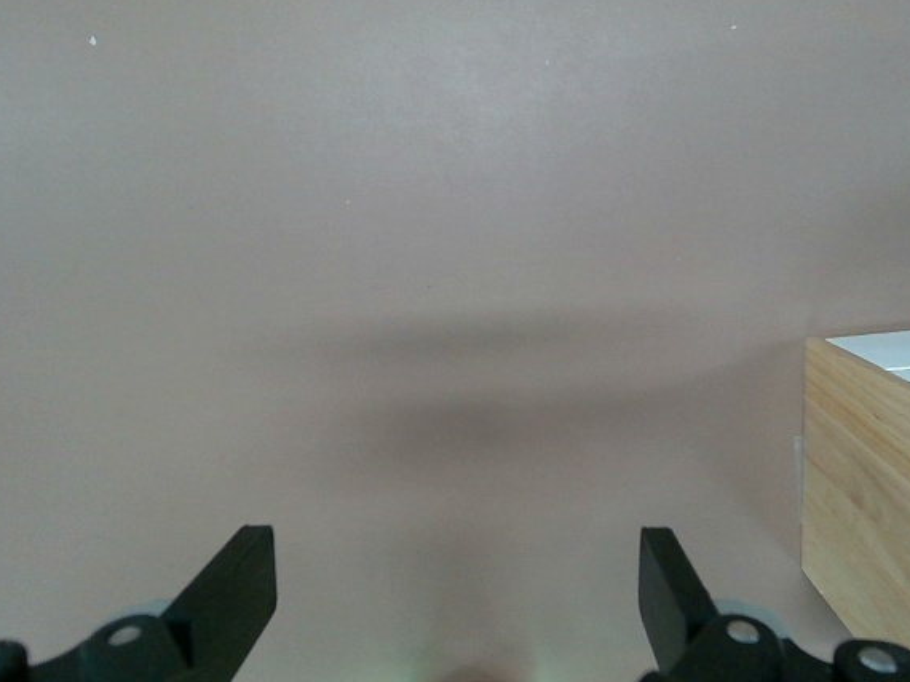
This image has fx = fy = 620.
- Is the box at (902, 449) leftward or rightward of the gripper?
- Right.
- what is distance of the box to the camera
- 46.1 cm.
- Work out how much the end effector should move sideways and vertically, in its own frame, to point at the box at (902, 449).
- 31.4 cm to the right, then 7.2 cm down.
